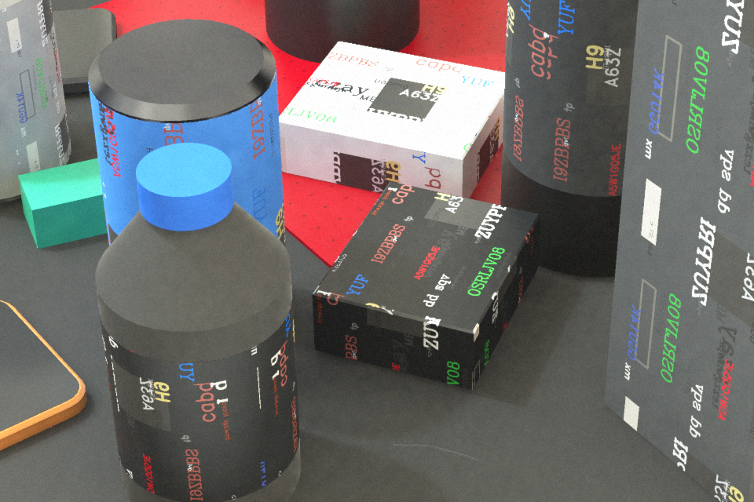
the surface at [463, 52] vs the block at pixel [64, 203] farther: The surface at [463, 52].
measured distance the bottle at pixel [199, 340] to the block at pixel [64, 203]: 20 cm.
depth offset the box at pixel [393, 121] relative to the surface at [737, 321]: 19 cm.
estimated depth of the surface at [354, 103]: 78 cm.
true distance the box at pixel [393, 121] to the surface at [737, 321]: 23 cm.
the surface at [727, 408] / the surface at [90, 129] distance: 35 cm.
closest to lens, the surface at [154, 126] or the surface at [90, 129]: The surface at [154, 126].
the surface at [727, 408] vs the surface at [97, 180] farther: The surface at [97, 180].
